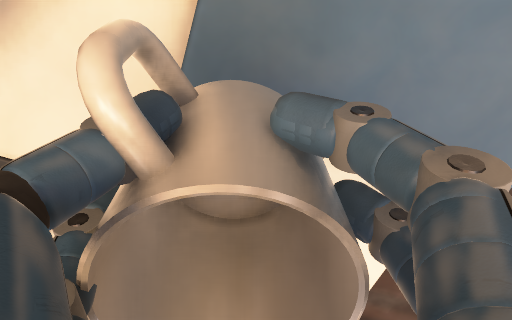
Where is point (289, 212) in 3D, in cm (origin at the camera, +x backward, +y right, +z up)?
(-18.2, 1.6, -2.6)

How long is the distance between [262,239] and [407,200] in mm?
104

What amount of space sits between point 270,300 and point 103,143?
9.4cm

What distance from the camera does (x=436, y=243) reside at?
6.2 cm

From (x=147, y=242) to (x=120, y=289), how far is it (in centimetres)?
2.7

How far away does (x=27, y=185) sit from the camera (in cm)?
7.9

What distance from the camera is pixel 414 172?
3.26 inches

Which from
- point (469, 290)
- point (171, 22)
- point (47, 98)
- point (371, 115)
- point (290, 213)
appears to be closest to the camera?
point (469, 290)

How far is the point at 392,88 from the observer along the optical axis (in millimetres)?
243

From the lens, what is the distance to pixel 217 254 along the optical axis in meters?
0.17

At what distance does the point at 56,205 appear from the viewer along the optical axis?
83 mm

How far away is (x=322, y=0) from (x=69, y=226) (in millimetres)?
178

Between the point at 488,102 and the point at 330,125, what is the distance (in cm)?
19.5

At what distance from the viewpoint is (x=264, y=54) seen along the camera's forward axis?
0.764ft

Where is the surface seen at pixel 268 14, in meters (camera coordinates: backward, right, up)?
(-0.221, 0.007, 0.086)

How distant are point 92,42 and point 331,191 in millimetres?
77

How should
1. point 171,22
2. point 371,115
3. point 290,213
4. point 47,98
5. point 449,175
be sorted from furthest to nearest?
point 47,98 > point 171,22 > point 290,213 > point 371,115 > point 449,175

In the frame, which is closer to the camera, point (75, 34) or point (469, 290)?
point (469, 290)

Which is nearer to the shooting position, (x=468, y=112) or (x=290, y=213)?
(x=290, y=213)

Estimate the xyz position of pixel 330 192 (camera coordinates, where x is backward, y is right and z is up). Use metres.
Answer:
(-0.110, 0.022, -0.010)

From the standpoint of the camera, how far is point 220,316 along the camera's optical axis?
14.8 centimetres

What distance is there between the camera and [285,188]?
9.2cm
